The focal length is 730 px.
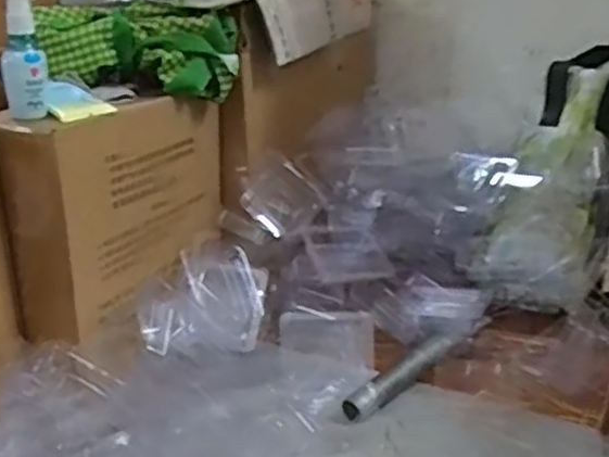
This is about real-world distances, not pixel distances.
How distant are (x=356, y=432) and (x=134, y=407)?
0.203m

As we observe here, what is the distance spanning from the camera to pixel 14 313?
2.215 ft

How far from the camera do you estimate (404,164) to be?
2.901 ft

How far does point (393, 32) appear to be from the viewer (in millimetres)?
1132

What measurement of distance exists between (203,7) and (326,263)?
0.303 meters

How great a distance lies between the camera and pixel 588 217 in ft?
3.007

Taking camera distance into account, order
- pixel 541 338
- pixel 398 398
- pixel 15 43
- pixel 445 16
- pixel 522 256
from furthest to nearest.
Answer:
1. pixel 445 16
2. pixel 522 256
3. pixel 541 338
4. pixel 398 398
5. pixel 15 43

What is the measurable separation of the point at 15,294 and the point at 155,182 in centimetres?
18.6

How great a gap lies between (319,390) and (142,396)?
0.169 m

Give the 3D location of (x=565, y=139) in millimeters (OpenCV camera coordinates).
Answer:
(305, -105, 919)

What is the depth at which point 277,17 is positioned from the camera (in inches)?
33.46

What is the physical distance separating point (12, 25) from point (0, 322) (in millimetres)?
273

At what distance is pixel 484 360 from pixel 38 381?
0.464m

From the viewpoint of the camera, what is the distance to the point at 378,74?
1.156m

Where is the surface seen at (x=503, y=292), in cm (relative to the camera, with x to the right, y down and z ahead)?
(22.5, 7.4, 87.6)

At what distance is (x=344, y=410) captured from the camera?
0.676m

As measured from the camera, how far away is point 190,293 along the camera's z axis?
0.748 meters

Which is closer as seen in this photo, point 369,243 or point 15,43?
point 15,43

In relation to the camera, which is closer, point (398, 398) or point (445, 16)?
point (398, 398)

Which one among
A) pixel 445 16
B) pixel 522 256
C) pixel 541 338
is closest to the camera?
pixel 541 338

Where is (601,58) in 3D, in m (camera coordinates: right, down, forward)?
(0.376, -0.217, 1.000)

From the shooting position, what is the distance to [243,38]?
833 millimetres
